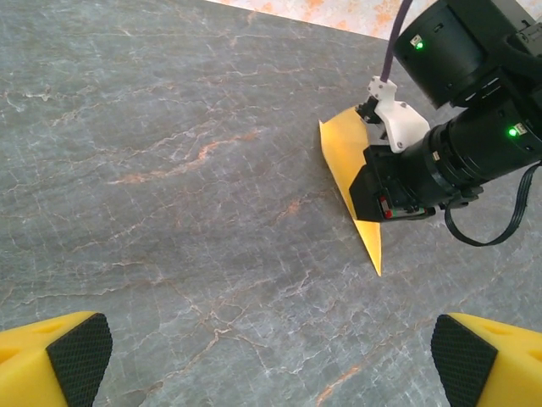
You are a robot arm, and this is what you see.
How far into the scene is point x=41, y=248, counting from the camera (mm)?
~265 millimetres

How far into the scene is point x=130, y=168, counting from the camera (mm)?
~323 millimetres

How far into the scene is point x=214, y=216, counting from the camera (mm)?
~329 millimetres

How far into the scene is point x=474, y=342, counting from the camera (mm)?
~76 millimetres

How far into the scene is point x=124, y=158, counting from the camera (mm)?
~325 millimetres

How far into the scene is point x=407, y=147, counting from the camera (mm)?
~303 millimetres

